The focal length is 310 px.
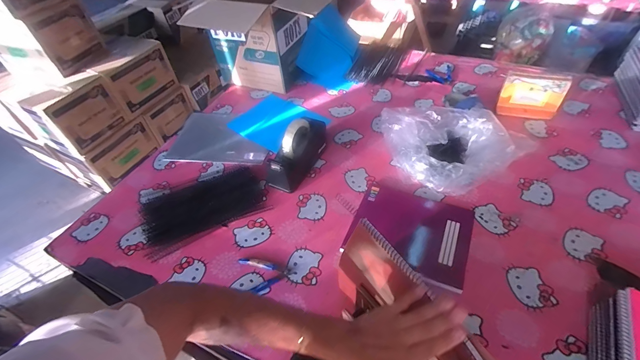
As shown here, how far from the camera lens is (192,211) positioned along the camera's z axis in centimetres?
76.2

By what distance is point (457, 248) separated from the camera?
66.5 centimetres

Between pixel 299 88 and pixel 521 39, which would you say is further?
pixel 521 39

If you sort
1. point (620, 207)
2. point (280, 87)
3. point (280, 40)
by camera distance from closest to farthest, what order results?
point (620, 207) < point (280, 40) < point (280, 87)

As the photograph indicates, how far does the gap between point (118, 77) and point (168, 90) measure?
325 mm

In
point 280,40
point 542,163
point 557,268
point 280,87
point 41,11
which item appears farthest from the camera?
point 41,11

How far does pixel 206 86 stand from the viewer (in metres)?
2.368

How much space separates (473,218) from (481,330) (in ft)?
0.812

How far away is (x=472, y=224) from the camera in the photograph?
0.708m

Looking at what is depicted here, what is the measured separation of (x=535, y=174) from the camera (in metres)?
0.805

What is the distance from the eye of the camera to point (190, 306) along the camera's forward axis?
38.0cm

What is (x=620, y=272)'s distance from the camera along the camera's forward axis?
620 millimetres

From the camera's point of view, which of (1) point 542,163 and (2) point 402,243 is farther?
(1) point 542,163

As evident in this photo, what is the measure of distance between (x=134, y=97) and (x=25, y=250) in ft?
3.661

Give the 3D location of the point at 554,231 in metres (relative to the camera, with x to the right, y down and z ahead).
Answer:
(0.518, 0.114, 0.695)

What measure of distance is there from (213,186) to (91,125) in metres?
1.448

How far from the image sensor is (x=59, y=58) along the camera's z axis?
1.746 metres

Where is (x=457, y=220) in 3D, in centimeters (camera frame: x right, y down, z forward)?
(31.3, 9.2, 71.5)

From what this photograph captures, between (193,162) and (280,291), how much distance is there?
0.496 m

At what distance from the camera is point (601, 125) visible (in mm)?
910

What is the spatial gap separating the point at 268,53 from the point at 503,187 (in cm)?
81.9

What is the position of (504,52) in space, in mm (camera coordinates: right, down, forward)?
(1253, -861, 2132)

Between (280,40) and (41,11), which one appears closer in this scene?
(280,40)
